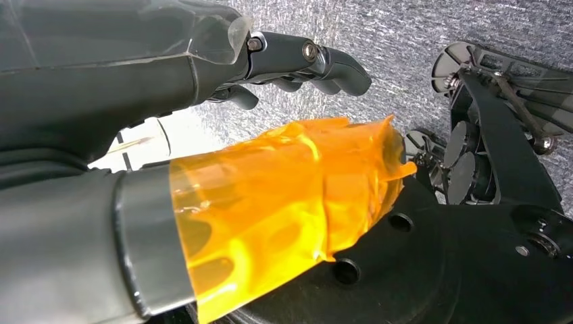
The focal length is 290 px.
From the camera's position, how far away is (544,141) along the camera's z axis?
1.314 ft

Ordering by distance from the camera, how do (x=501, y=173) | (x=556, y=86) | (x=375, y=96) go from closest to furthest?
1. (x=501, y=173)
2. (x=556, y=86)
3. (x=375, y=96)

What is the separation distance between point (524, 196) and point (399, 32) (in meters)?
0.926

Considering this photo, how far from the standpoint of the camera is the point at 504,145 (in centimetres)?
36.8

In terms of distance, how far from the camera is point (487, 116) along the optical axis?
446 millimetres

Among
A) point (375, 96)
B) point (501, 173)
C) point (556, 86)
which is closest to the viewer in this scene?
point (501, 173)

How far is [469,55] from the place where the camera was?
0.844 m

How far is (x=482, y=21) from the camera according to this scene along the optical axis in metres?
0.859

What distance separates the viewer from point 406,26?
1.024m

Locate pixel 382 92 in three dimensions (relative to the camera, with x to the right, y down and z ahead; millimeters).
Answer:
(383, -271, 1164)

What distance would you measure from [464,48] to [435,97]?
201 millimetres

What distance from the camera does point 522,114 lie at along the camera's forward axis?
49.6 centimetres

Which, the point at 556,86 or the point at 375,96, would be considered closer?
the point at 556,86

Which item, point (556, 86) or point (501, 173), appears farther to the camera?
point (556, 86)

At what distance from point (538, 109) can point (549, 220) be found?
0.688m

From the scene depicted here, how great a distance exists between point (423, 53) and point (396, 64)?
0.102 metres

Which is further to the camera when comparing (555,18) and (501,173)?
(555,18)

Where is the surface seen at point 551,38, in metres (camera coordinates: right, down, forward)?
(0.690, -0.317, 0.754)

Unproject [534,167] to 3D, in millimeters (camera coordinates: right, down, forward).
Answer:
(287, 9, 333)

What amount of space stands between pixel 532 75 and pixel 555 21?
0.150 metres

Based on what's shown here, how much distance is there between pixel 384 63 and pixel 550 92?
525 mm

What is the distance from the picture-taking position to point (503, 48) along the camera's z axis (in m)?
0.835

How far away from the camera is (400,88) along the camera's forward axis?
1.106 meters
